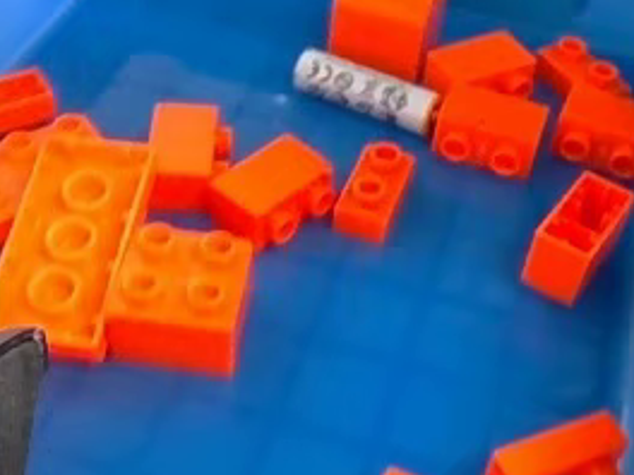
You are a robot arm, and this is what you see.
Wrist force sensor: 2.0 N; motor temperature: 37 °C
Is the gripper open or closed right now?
Can't tell; only one dark tip shows.
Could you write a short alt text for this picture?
Orange toy bricks and a white printed cylinder lie scattered on a blue surface.
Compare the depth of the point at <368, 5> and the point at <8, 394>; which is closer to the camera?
The point at <8, 394>
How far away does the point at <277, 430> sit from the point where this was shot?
21.4 centimeters
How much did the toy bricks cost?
The photo can't tell me that.
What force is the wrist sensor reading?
2.0 N
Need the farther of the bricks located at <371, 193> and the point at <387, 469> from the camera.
The bricks located at <371, 193>
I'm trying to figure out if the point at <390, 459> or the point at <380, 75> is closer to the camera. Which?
The point at <390, 459>
